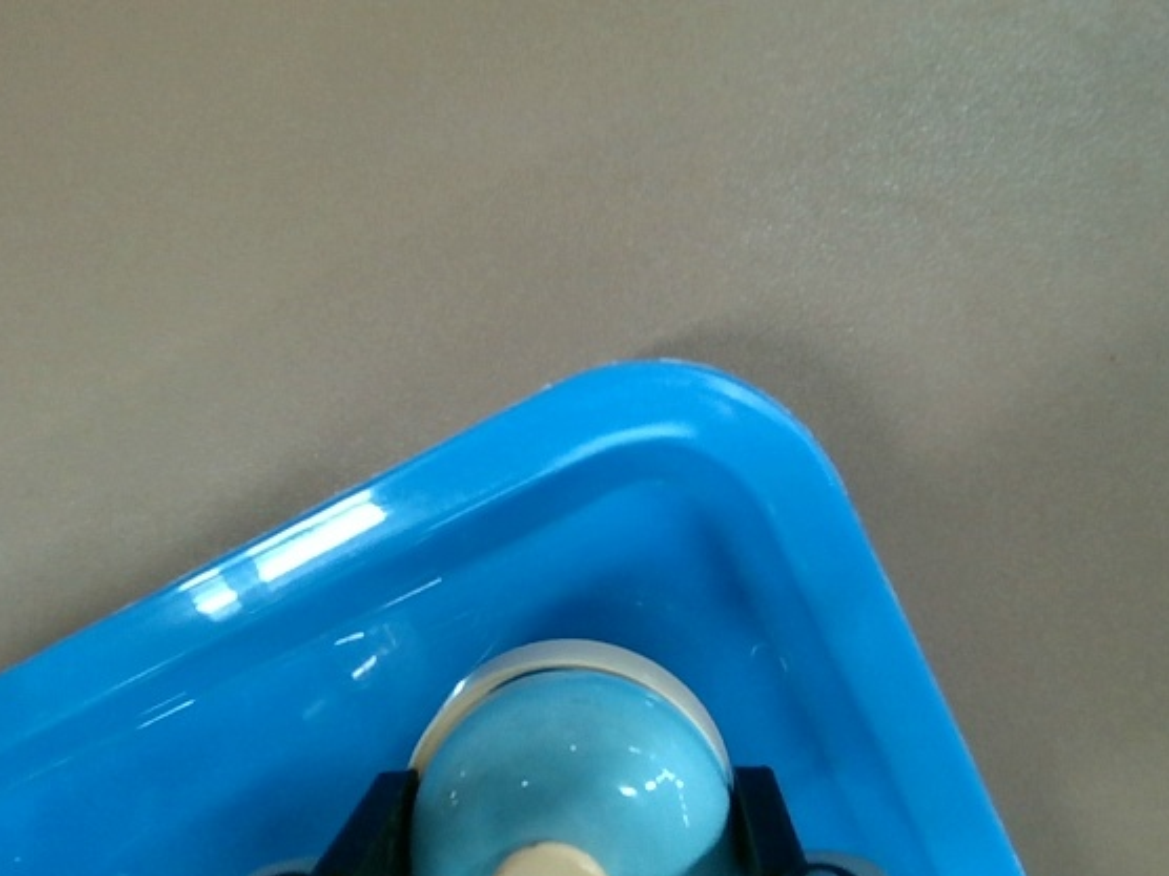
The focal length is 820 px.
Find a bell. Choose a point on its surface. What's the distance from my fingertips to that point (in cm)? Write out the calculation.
Where the fingertips would meet: at (573, 803), depth ≈ 16.4 cm
Bell: at (570, 839), depth ≈ 12.0 cm
Forward = object depth − fingertip depth = 12.0 − 16.4 = -4.4 cm
Right of the fingertips ≈ 0.2 cm
Down from the fingertips ≈ -1.1 cm
Straight-line distance = √(forward² + right² + down²) = √((-4.4)² + 0.2² + (-1.1)²) = 4.5 cm
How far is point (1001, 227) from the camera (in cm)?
16.1
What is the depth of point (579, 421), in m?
0.14
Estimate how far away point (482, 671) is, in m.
0.15
